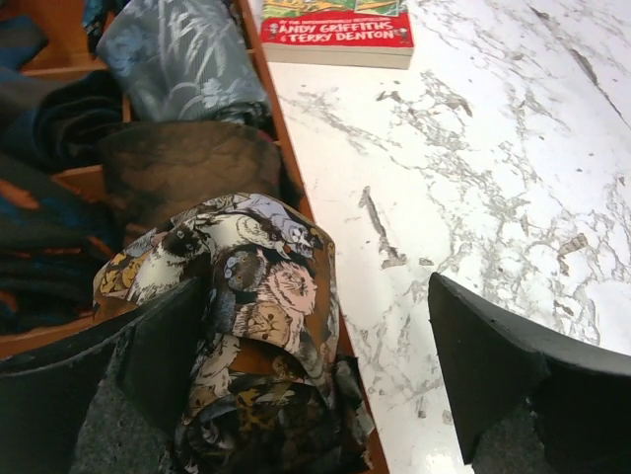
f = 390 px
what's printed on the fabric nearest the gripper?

It has a print of lots of cats in different colors.

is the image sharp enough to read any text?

Yes, the larger lettering on the book is readable, though the image is a bit soft.

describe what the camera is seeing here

Two dark gripper fingers are over a compartmented brown box of folded or rolled fabric items, with part of a book lying on a white marbled surface beside it.

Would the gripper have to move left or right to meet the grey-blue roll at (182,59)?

Left.

